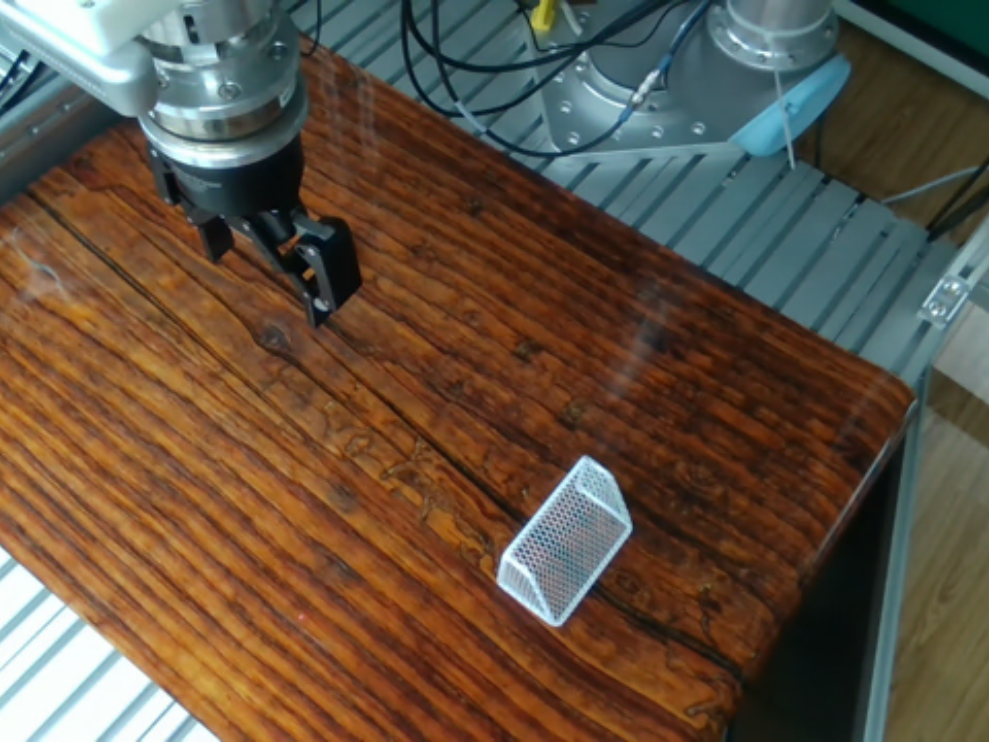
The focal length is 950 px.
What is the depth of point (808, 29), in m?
0.796
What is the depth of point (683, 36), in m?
0.896
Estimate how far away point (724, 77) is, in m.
0.861
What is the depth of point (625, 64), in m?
0.969
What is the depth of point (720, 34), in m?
0.843
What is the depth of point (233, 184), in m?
0.510
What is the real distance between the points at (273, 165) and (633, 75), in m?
0.577
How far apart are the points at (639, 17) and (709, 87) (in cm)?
10.1
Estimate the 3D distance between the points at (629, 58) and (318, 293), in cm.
52.5
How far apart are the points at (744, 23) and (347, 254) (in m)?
0.460
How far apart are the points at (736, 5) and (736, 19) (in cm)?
1.3
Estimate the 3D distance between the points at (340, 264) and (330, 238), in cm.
2.3
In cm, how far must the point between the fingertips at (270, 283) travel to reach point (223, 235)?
4.6
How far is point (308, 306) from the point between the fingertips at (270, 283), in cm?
5.6
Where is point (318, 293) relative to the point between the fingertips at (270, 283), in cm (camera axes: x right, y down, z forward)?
4.0, 1.2, -5.8
